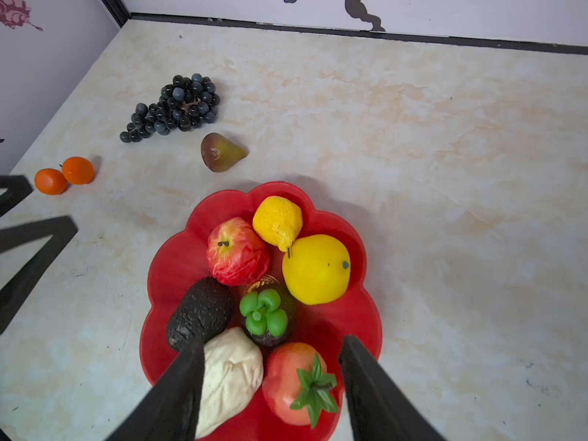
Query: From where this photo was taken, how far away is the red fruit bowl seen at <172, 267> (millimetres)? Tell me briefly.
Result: 294 mm or so.
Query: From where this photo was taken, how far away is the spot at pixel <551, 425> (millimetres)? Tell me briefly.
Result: 247 mm or so.
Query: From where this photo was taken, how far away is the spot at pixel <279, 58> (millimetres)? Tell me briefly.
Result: 442 mm or so.
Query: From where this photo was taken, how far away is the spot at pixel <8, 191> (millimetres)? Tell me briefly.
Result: 193 mm or so.
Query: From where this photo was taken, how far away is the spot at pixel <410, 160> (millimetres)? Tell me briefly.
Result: 347 mm or so.
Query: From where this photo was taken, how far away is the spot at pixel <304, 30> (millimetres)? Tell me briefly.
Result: 479 mm or so.
